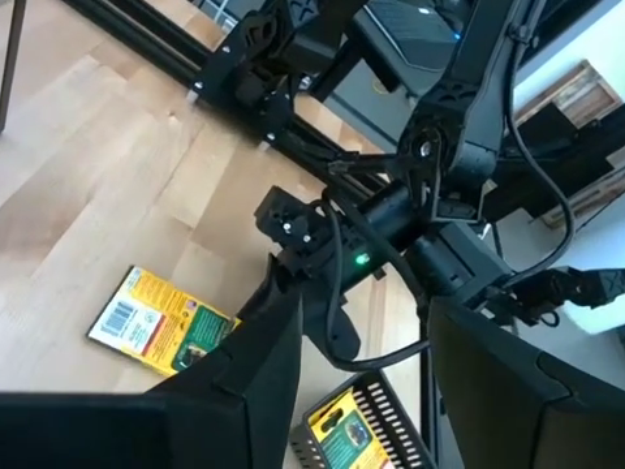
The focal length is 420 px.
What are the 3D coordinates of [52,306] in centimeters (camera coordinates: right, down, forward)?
(-20.9, 5.8, 34.1)

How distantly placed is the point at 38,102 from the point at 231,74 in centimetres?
21.4

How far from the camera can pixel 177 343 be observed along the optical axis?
0.381 metres

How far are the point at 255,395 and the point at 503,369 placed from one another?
40mm

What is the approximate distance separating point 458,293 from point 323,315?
10.4 centimetres

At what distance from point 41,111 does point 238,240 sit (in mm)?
239

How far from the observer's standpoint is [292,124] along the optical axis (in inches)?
26.08

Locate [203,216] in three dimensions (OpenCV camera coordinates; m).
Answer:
(-0.124, -0.020, 0.486)

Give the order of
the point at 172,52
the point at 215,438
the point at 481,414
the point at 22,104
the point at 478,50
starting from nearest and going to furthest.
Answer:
the point at 215,438 < the point at 481,414 < the point at 478,50 < the point at 22,104 < the point at 172,52

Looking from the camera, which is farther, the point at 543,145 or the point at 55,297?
the point at 543,145

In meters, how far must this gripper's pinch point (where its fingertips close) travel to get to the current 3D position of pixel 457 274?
0.217

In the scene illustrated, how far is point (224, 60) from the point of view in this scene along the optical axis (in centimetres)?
51.7

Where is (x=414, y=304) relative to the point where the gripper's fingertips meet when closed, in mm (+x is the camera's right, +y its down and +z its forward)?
(146, 88, 539)

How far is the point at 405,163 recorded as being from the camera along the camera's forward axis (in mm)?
325

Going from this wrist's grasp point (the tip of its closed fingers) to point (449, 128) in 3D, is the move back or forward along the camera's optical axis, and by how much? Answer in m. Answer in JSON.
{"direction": "forward", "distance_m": 0.193}

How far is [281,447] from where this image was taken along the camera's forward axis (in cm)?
8.3

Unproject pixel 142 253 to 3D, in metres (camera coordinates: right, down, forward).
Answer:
(-0.166, 0.019, 0.414)

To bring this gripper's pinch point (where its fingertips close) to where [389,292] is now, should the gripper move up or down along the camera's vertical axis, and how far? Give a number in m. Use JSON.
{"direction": "down", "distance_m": 0.066}

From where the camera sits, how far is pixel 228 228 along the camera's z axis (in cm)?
49.9

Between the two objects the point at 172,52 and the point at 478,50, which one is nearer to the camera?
the point at 478,50

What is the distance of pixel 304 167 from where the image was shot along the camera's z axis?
65.3 centimetres

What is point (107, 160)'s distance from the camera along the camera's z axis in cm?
44.6

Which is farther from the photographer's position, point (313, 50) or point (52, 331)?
point (313, 50)

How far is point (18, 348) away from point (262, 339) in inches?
12.53

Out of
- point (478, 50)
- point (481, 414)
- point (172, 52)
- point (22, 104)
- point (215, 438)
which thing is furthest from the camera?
point (172, 52)

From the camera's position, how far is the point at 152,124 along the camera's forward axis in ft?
1.688

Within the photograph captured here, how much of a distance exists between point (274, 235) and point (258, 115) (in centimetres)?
28.8
